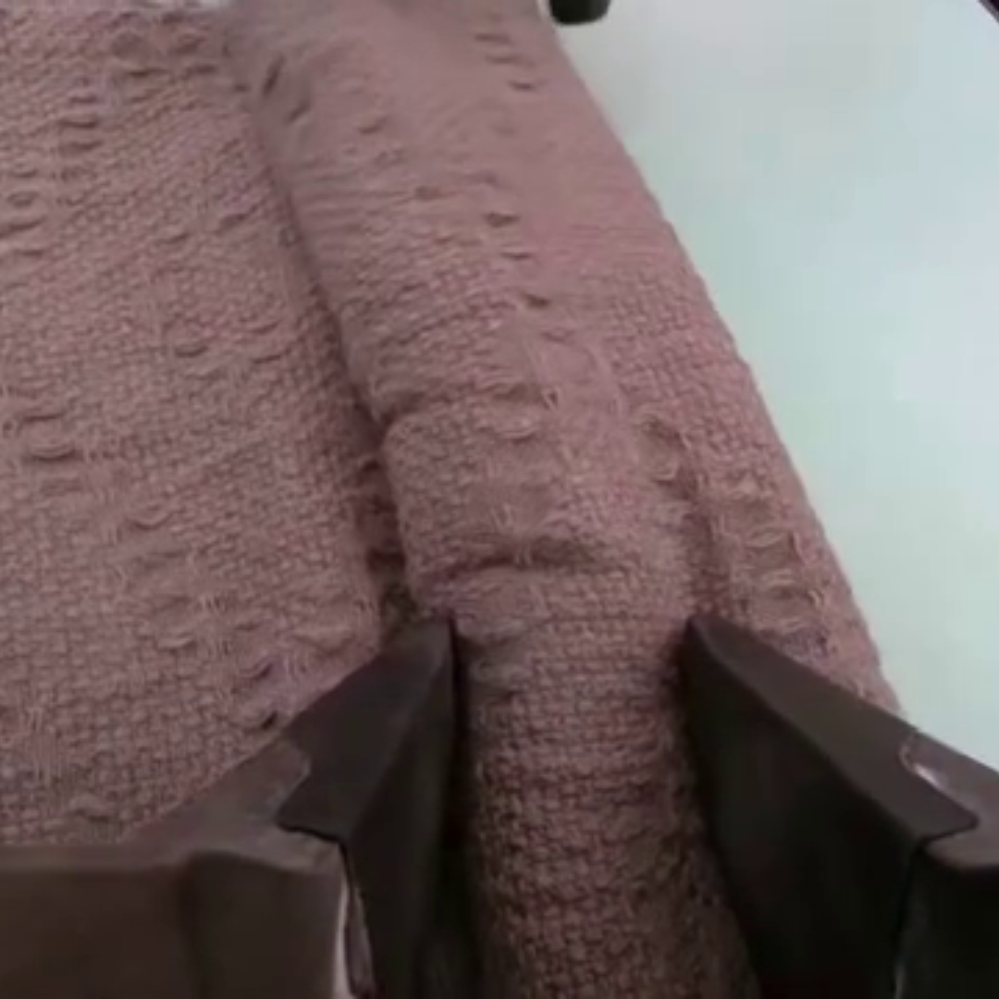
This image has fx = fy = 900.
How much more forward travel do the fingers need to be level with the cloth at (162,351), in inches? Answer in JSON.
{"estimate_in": 1.8}
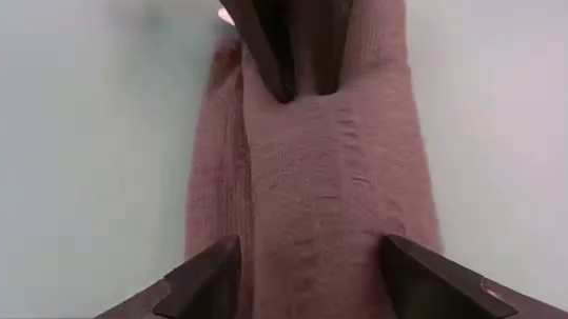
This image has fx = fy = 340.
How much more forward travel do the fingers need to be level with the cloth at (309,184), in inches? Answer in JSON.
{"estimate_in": 0.6}
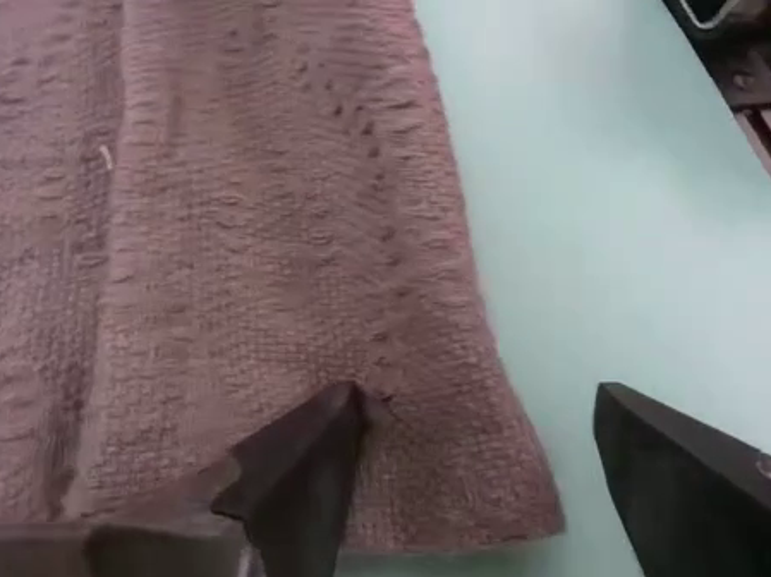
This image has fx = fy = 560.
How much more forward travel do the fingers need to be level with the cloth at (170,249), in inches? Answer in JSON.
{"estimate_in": 0.6}
